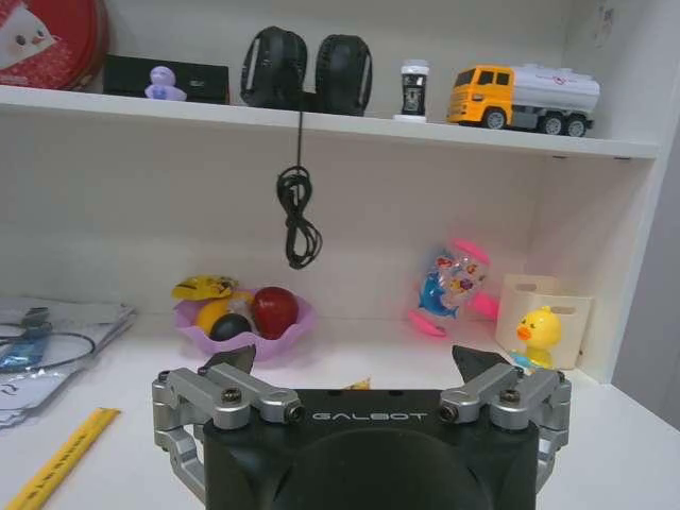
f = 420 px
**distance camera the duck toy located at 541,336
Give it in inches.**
21.2 inches.

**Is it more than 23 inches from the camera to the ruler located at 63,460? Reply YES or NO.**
NO.

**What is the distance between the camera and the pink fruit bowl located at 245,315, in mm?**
651 millimetres.

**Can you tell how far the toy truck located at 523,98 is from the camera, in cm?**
56.2 centimetres.

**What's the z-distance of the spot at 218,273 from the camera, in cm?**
74.0 centimetres.

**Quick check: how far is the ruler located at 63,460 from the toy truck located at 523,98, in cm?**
67.4 centimetres.

